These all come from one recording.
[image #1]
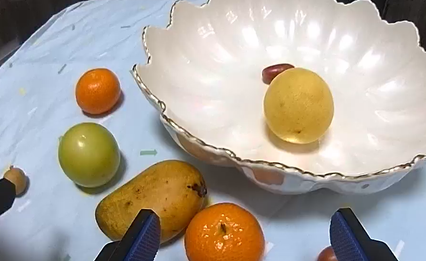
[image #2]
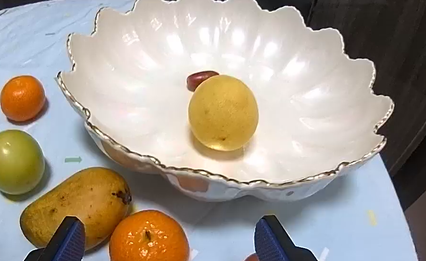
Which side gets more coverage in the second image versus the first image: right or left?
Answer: right
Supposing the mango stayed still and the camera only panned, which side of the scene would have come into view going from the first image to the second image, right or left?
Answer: right
